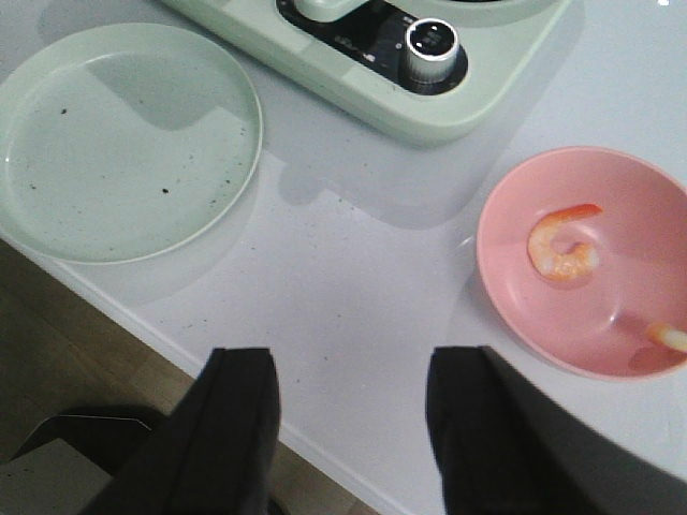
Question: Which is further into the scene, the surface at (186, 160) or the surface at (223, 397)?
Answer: It would be the surface at (186, 160).

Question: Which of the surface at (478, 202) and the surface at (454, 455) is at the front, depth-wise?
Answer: The closer one is the surface at (454, 455).

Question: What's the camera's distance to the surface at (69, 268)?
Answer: It's roughly 337 millimeters from the lens.

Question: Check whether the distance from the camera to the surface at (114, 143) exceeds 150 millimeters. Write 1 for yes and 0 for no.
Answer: 1

